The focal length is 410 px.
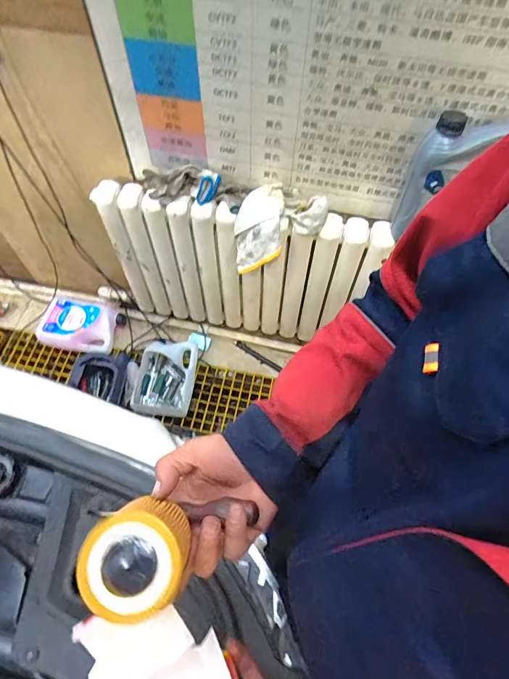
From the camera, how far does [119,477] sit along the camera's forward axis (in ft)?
2.237

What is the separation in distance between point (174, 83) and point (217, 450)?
888 mm

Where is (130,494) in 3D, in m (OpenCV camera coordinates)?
(-0.202, 0.252, 0.664)

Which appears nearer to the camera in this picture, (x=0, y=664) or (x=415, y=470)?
(x=415, y=470)

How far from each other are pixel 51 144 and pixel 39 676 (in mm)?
1180

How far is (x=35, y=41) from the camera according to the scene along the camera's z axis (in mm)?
913

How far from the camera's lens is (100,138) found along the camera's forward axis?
1.097m

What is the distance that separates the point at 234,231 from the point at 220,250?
117 millimetres

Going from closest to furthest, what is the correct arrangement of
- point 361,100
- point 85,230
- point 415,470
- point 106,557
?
point 415,470 → point 106,557 → point 361,100 → point 85,230

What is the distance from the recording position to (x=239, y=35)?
0.812 m

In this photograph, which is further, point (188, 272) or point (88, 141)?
point (188, 272)

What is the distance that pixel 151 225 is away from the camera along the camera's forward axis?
1.170m

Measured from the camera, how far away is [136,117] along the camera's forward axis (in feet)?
3.344

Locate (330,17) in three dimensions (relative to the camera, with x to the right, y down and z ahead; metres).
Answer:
(0.138, -0.586, 0.744)

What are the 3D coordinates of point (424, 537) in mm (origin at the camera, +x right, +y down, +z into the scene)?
(92, 107, 220)

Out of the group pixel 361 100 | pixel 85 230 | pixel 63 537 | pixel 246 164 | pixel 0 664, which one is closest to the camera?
pixel 0 664

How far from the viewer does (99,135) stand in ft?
3.571

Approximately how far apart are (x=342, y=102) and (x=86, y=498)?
91.3 centimetres

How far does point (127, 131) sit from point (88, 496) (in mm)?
890

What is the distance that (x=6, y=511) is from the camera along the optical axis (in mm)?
675

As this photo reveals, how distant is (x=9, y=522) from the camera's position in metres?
0.664

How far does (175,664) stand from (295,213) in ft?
2.996

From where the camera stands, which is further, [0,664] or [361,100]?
[361,100]
